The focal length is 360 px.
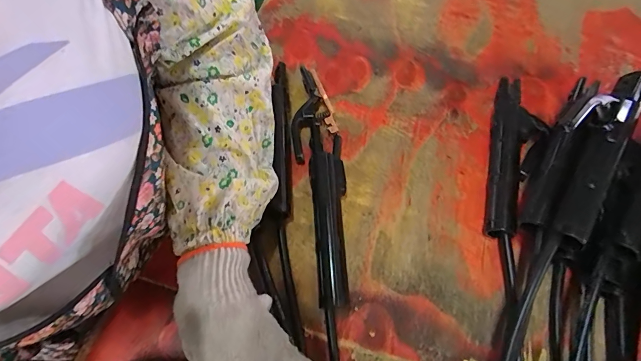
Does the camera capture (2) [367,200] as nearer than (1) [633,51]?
Yes

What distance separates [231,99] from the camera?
11.69 inches

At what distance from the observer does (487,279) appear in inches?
14.04

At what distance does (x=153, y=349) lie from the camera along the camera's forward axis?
0.334m

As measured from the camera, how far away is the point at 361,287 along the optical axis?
35.3 centimetres

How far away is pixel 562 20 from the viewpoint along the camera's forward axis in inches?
19.77

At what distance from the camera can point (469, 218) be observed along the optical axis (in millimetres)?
378

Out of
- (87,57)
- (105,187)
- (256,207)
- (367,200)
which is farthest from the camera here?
(367,200)

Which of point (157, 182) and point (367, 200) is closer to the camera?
point (157, 182)

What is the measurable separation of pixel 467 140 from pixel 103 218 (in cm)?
37.0

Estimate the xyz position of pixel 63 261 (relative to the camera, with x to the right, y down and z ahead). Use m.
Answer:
(-0.153, 0.048, 0.214)

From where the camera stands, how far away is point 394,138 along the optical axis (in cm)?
42.0

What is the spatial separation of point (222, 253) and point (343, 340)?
0.152m

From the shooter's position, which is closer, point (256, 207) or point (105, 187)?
point (105, 187)

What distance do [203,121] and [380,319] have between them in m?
0.240

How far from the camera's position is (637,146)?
0.348 m

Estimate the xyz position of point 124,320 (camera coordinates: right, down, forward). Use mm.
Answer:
(-185, 132, 338)

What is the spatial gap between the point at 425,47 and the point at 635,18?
0.304 metres

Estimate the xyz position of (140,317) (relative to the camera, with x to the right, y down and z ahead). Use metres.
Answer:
(-0.171, 0.129, 0.340)

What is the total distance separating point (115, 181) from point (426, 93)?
1.184 feet

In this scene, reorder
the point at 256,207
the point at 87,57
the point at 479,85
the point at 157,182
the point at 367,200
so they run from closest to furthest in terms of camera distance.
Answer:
the point at 87,57 < the point at 157,182 < the point at 256,207 < the point at 367,200 < the point at 479,85

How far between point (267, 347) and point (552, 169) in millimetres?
315

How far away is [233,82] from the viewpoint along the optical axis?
0.952 ft
